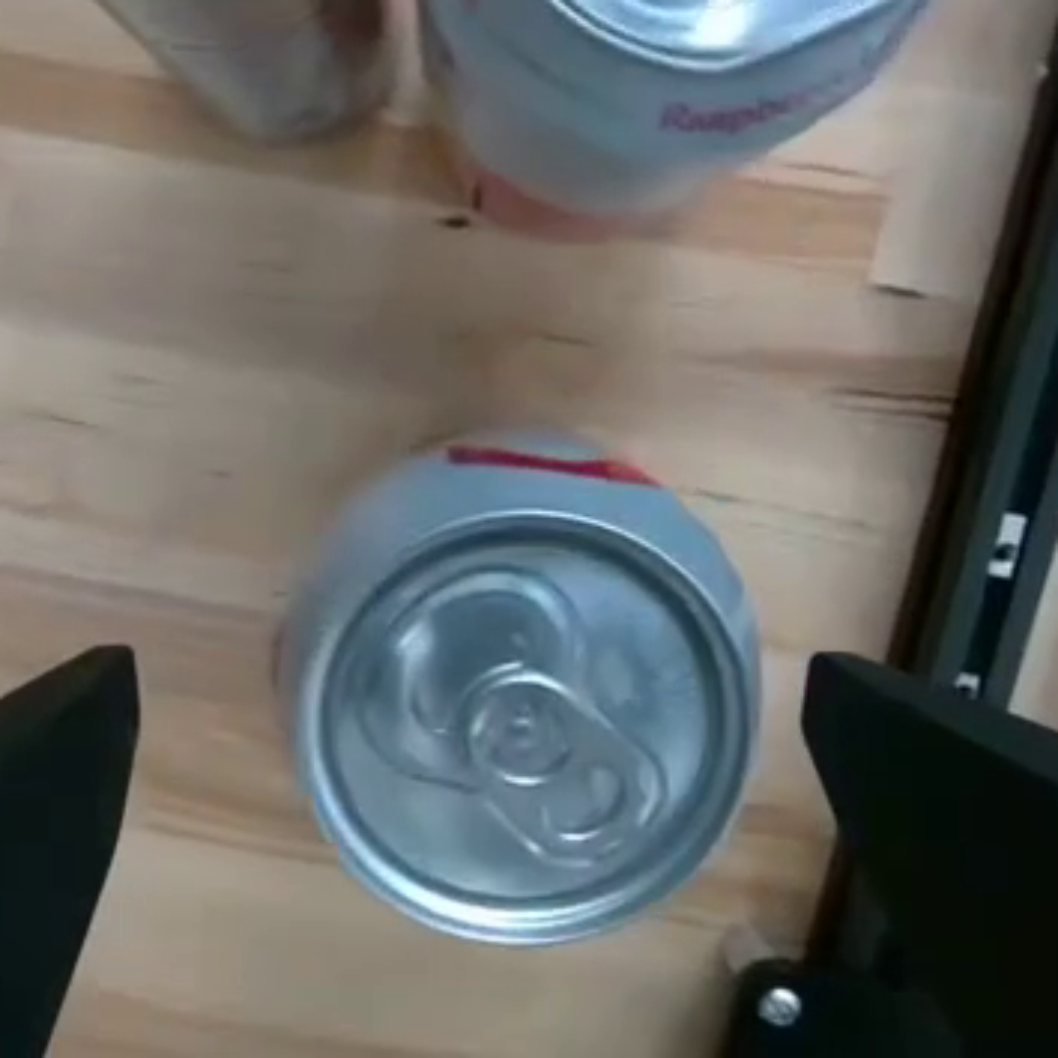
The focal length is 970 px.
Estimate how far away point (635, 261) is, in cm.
22.2
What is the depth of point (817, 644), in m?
0.237
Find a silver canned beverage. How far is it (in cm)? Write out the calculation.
Position in the image: (521, 635)
Edges: (295, 734), (758, 641)
Span in pixels = √((758 − 295)² + (734 − 641)²) = 472 px
Physical span ≈ 5.6 cm
Depth = focal length × physical span / span in pixels = 970 × 5.6 / 472 = 11.5 cm
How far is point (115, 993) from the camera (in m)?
0.260
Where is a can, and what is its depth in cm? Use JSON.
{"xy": [276, 46], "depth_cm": 15.9}
